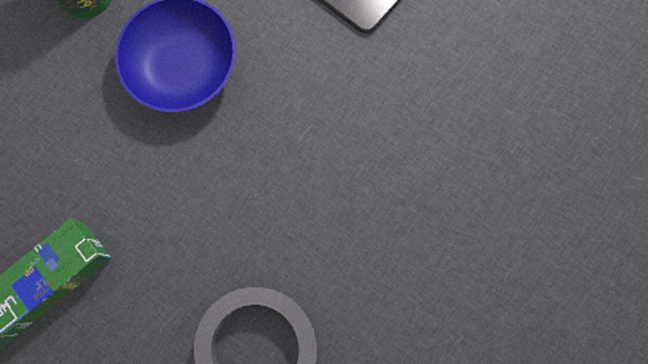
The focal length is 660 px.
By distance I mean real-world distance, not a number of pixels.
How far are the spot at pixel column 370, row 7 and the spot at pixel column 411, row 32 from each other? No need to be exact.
Straight line: 2 in.

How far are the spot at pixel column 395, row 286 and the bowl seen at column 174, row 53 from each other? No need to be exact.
Straight line: 12 in.

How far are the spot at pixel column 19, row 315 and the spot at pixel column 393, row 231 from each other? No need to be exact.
Straight line: 13 in.

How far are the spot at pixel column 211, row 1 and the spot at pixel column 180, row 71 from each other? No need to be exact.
Straight line: 3 in.

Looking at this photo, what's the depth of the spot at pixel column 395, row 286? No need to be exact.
The spot at pixel column 395, row 286 sits about 24 in away.

